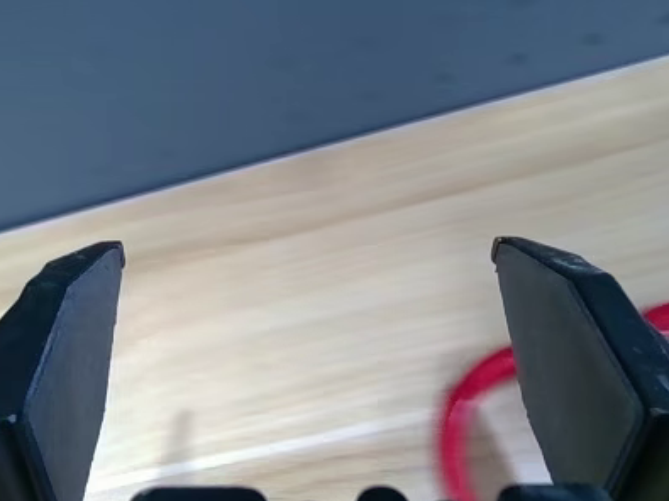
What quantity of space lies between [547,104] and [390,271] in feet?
0.26

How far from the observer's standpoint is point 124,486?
0.604ft

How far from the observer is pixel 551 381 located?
0.350 feet

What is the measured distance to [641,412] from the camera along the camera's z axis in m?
0.08

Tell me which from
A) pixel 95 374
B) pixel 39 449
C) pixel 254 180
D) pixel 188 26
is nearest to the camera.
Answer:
pixel 39 449

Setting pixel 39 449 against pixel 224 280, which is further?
pixel 224 280

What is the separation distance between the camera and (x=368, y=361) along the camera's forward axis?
0.19 m

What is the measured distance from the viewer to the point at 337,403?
186mm

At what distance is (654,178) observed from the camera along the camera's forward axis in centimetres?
20.4

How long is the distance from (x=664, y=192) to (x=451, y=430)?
0.09 metres

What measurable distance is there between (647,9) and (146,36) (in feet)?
0.49

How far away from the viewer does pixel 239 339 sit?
7.88 inches

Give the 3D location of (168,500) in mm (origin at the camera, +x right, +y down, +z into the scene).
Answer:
(-16, 24, 64)

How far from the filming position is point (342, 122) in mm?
222

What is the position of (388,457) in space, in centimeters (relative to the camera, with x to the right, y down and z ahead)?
(1.4, 5.4, 17.7)

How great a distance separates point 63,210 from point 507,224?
5.93 inches

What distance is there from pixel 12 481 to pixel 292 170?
161 millimetres

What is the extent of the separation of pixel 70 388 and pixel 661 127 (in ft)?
0.63

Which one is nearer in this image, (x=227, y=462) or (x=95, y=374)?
(x=95, y=374)

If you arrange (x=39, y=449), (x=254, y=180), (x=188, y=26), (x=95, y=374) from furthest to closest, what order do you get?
(x=254, y=180) → (x=188, y=26) → (x=95, y=374) → (x=39, y=449)

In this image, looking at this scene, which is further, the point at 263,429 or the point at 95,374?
the point at 263,429

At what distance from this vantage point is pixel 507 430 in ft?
0.58

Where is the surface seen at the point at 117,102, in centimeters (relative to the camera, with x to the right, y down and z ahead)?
(-6.6, -4.5, 19.6)
